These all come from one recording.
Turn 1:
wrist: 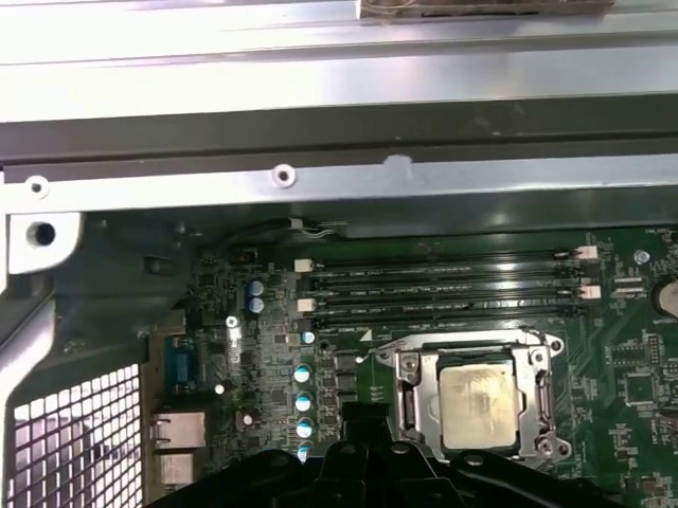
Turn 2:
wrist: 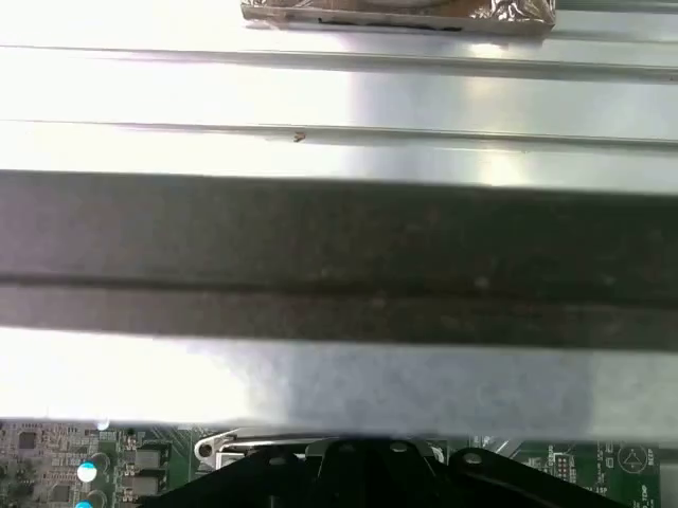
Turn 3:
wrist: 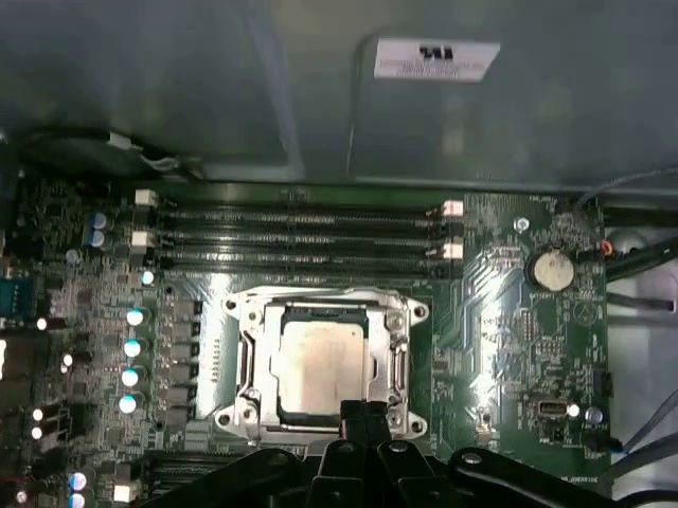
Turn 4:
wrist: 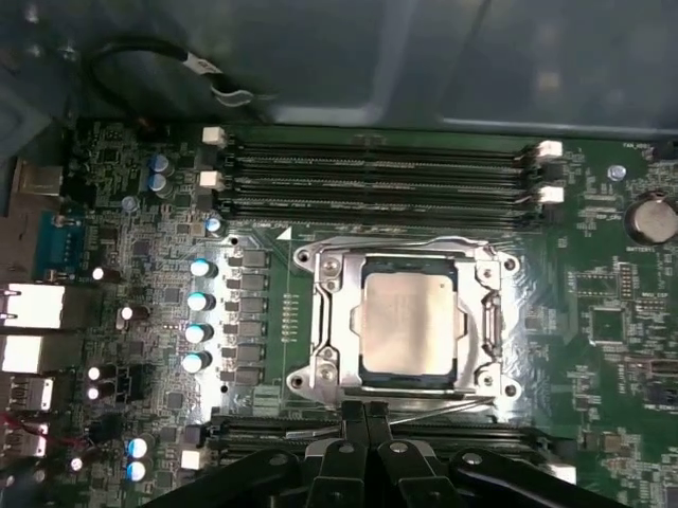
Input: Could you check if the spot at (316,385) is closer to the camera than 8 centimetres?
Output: No.
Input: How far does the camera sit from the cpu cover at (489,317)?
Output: About 18.3 centimetres.
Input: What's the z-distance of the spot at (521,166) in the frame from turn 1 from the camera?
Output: About 8.4 centimetres.
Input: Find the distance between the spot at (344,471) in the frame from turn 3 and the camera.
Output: About 10.0 centimetres.
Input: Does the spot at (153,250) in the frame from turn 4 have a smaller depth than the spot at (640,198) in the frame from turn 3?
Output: Yes.
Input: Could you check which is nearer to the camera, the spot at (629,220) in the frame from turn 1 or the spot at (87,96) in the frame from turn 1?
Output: The spot at (629,220) in the frame from turn 1.
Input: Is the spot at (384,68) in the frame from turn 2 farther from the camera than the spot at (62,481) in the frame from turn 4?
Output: Yes.
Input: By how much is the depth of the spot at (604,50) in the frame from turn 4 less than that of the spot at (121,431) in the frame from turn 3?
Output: 6.3 centimetres.
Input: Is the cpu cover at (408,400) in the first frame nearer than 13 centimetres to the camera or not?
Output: No.
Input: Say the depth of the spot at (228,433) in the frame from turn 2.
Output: About 17.3 centimetres.
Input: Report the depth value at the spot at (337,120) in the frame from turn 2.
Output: About 21.4 centimetres.
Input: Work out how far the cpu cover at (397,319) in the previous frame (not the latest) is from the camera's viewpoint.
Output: About 20.4 centimetres.
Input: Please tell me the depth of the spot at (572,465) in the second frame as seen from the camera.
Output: About 17.4 centimetres.
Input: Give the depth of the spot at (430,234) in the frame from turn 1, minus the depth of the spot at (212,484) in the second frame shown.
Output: 10.8 centimetres.
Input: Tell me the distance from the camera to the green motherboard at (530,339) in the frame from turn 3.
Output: About 20.9 centimetres.
